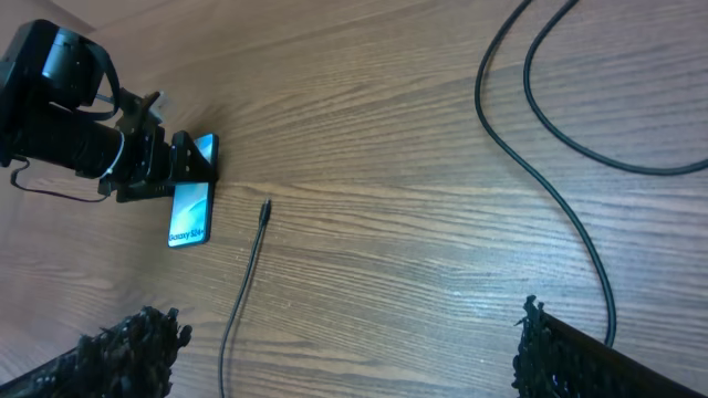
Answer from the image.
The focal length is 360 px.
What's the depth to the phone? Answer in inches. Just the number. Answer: 19
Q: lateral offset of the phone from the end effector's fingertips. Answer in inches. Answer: left 8
